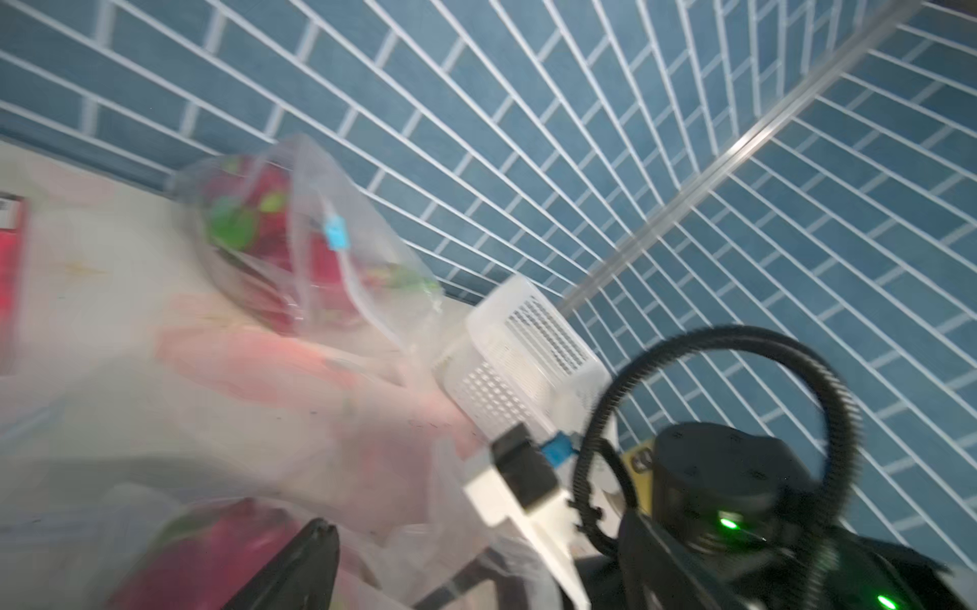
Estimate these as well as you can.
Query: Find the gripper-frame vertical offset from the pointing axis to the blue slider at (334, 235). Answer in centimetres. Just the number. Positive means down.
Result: -3
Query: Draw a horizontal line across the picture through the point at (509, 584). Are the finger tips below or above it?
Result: Above
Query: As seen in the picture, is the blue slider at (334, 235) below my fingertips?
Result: No
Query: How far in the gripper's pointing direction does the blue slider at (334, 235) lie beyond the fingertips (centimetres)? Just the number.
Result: 21
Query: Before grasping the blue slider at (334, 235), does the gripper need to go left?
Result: Yes
